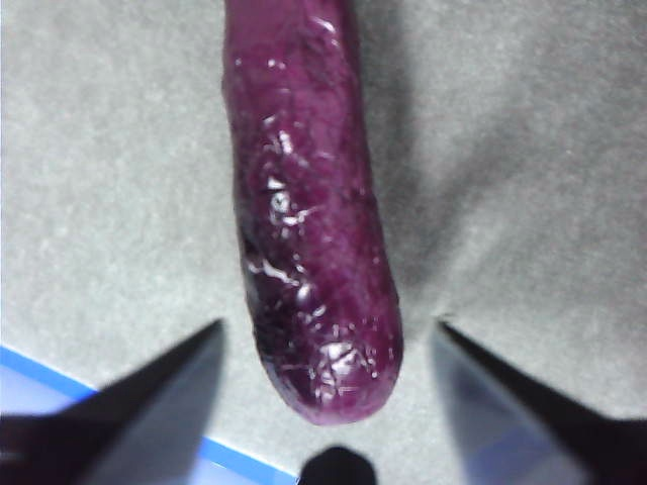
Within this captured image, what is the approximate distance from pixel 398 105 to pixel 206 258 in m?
0.08

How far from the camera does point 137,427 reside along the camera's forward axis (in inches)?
3.15

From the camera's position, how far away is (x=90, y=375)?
0.557 feet

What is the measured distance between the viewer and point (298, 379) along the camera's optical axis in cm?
11.2

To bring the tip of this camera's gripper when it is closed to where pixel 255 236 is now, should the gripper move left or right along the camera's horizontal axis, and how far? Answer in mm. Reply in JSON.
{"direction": "left", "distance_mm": 18}

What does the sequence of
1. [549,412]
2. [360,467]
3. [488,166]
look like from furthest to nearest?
[360,467], [488,166], [549,412]

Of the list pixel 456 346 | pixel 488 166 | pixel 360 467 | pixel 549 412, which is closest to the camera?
pixel 549 412

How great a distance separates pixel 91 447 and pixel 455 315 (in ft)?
0.36

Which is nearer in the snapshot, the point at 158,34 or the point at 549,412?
the point at 549,412

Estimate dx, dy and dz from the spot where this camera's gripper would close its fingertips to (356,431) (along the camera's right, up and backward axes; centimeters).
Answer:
(0.9, -4.3, -3.0)

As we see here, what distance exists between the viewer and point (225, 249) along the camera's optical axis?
15.0cm

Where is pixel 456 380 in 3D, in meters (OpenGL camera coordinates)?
(0.030, -0.034, -0.111)

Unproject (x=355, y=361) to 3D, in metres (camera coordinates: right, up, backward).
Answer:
(0.006, -0.029, -0.110)

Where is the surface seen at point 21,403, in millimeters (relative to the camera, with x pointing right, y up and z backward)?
(-122, -64, -180)

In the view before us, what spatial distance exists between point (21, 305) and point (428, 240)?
146 mm

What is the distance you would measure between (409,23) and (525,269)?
0.263 feet

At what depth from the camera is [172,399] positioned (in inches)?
3.66

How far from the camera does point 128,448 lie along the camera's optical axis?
7.8 cm

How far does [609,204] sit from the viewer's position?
0.439 ft

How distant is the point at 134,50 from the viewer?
0.14 meters

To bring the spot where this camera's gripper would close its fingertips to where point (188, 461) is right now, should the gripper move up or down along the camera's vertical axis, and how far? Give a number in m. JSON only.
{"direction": "down", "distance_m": 0.024}

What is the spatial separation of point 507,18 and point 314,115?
0.212ft

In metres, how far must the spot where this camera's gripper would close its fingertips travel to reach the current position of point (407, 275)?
0.03

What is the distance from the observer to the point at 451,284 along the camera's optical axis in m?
0.14

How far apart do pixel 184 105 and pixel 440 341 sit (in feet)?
0.33

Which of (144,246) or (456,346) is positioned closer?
(456,346)
